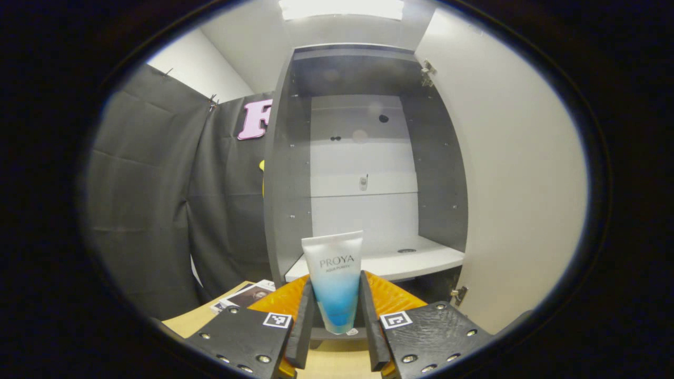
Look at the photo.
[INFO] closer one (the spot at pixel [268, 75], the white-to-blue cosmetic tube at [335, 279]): the white-to-blue cosmetic tube at [335, 279]
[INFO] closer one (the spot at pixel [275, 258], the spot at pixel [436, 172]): the spot at pixel [275, 258]
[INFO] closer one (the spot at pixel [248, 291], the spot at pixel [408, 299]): the spot at pixel [408, 299]
